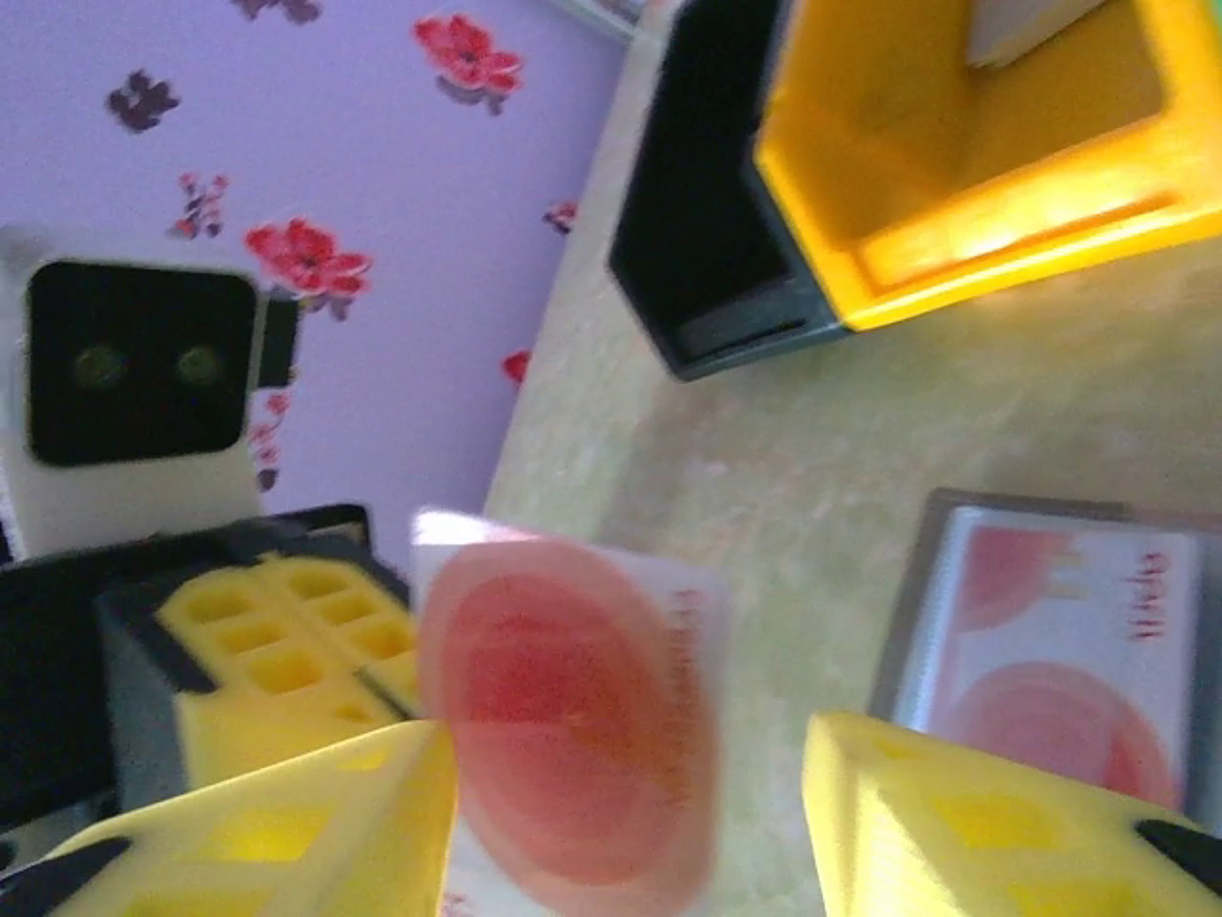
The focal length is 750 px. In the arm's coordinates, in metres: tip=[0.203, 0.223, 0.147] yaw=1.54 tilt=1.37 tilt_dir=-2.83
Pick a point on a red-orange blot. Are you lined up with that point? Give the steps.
Red-orange blot: at (573, 717)
Going straight down, the gripper lands at: (630, 751)
Gap right in the image ≈ -0.004 m
Gap up in the image ≈ 0.005 m
Image right, in the arm's axes = (cos(yaw), sin(yaw)) = (cos(1.54), sin(1.54)) = (0.031, 1.000)
Image up, in the arm's axes = (-sin(yaw), cos(yaw)) = (-1.000, 0.031)
Move = gap right * image right + gap up * image up = -0.004 * (0.031, 1.000) + 0.005 * (-1.000, 0.031) = (-0.005, -0.004) m
New position = tip + move = (0.203, 0.223) + (-0.005, -0.004) = (0.198, 0.219) m
Distance to move = sqrt((-0.005)^2 + (-0.004)^2) = 0.006 m
Lined up (within 0.02 m)? 0.006 < 0.02, so yes
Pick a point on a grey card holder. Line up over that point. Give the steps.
Grey card holder: at (948, 589)
Going straight down, the gripper lands at: (630, 751)
Gap right in the image ≈ -0.029 m (measured in the arm's xy plane; from this camera angle, the point appears right of the landing spot)
Gap up in the image ≈ 0.077 m
Image right, in the arm's axes = (cos(yaw), sin(yaw)) = (cos(1.54), sin(1.54)) = (0.031, 1.000)
Image up, in the arm's axes = (-sin(yaw), cos(yaw)) = (-1.000, 0.031)
Move = gap right * image right + gap up * image up = -0.029 * (0.031, 1.000) + 0.077 * (-1.000, 0.031) = (-0.078, -0.027) m
New position = tip + move = (0.203, 0.223) + (-0.078, -0.027) = (0.125, 0.196) m
Distance to move = sqrt((-0.078)^2 + (-0.027)^2) = 0.083 m
Lined up before the move (within 0.02 m)? 0.083 >= 0.02, so no
